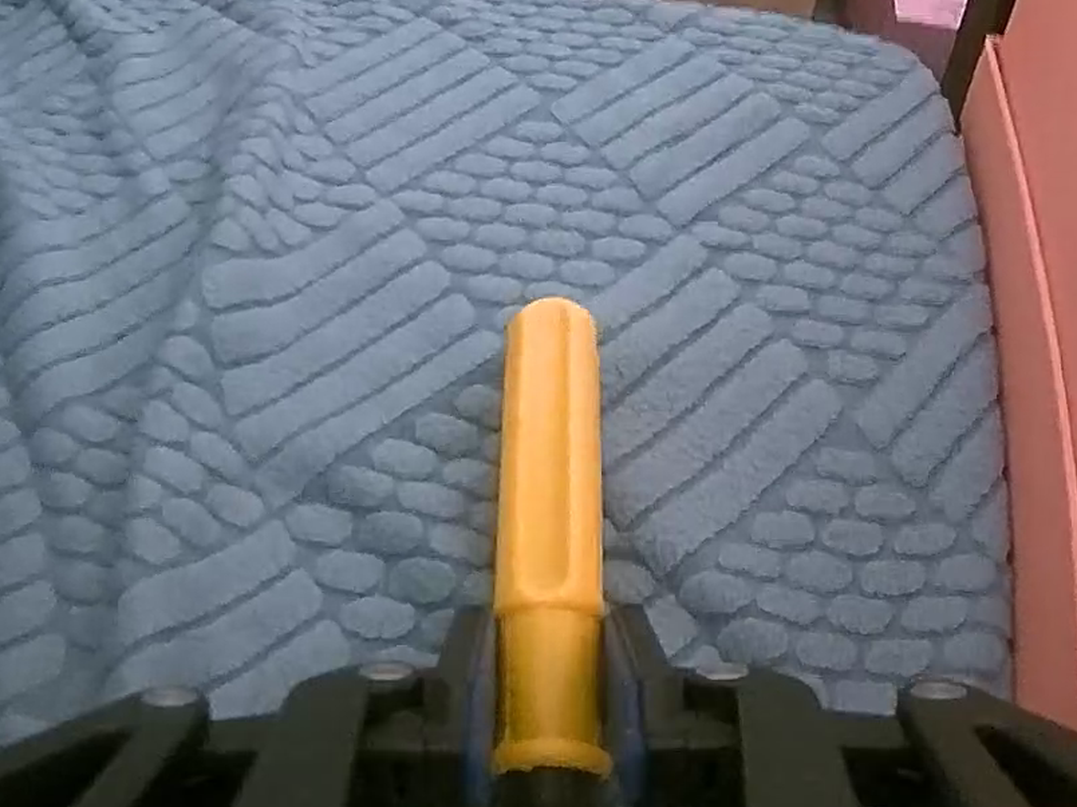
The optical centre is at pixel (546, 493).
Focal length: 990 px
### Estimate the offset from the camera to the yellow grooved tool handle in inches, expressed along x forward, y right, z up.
[5.6, 0.0, -1.2]

